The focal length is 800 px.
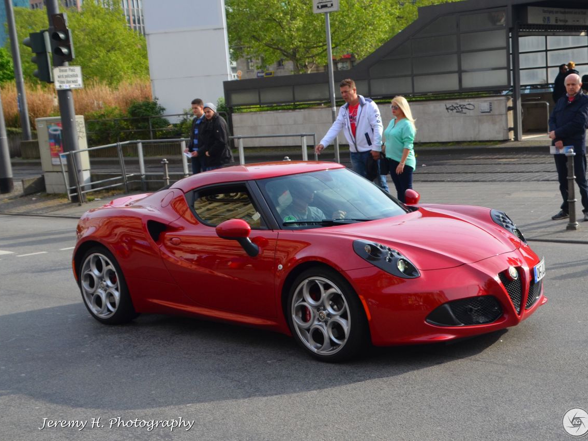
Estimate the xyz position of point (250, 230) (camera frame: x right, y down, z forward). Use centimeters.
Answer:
(-30, 7, 552)

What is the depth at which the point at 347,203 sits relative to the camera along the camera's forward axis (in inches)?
234

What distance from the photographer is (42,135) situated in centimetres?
1847

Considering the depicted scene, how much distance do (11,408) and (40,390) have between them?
317 mm

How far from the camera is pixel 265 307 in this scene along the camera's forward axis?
5.50m

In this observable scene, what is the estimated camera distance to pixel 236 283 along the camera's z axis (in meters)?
5.63

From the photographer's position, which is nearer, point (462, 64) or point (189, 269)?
point (189, 269)

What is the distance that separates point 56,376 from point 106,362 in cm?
39

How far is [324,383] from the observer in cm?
481

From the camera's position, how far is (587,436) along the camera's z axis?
376 centimetres

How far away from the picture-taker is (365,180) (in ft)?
21.2

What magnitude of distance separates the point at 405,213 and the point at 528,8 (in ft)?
52.7

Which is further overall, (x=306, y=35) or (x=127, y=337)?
(x=306, y=35)

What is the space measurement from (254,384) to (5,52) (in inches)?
1627

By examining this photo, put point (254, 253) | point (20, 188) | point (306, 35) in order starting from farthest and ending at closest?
1. point (306, 35)
2. point (20, 188)
3. point (254, 253)

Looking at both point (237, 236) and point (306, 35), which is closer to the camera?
point (237, 236)

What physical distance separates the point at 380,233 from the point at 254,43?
40.5 metres

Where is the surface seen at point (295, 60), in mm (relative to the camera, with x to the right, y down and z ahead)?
(58, -8884, 44099)

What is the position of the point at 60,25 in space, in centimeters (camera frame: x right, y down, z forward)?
(-461, -386, 1581)

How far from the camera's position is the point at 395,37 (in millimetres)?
21754

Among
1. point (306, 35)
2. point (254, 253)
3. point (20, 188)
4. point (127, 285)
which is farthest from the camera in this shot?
point (306, 35)

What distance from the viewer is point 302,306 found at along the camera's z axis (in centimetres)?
530

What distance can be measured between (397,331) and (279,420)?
1.02m
